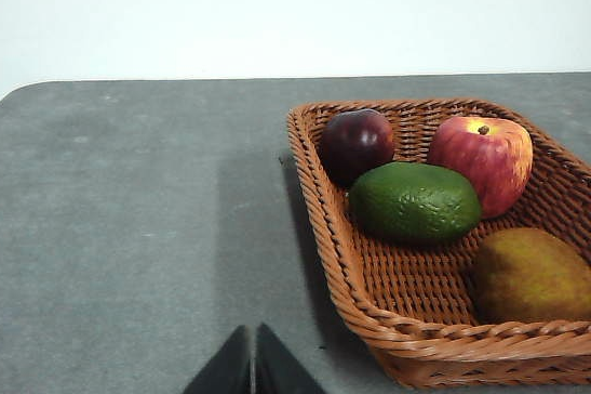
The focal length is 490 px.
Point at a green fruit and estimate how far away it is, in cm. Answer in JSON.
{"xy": [415, 202], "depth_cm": 30.9}
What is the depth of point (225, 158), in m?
0.479
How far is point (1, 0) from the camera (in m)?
0.621
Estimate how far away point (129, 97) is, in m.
0.628
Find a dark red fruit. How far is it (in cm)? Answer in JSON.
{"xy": [356, 143], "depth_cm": 37.8}
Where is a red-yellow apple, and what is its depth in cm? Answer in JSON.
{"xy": [483, 156], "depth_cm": 33.3}
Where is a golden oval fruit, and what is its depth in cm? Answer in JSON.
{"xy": [532, 275], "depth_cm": 25.0}
